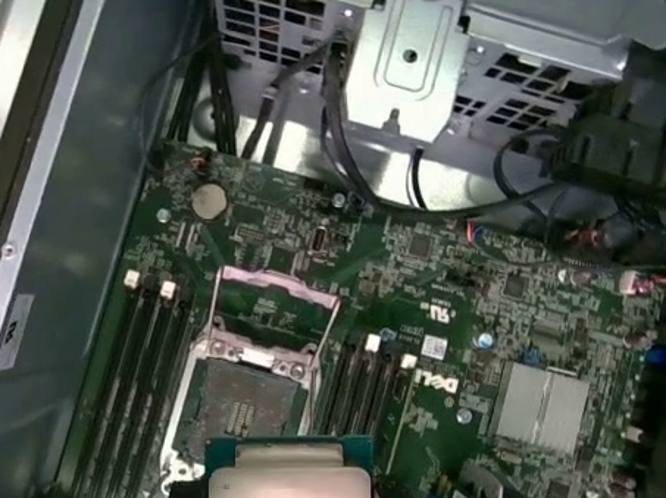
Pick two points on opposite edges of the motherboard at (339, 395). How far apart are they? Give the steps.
Real size ≈ 30.6 cm
Edge pixels: (100, 331), (626, 473)
Apparent size = sqrt((626 - 100)^2 + (473 - 331)^2) = 545 px
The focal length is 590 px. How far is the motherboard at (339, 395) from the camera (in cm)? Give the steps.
Distance = focal length * real size / apparent size = 590 * 30.6 / 545 = 33.1 cm
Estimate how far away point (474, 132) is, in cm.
35.6
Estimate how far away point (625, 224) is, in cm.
32.2
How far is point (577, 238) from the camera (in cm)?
33.0
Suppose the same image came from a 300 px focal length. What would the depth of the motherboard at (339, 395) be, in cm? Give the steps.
Distance = focal length * real size / apparent size = 300 * 30.6 / 545 = 16.8 cm
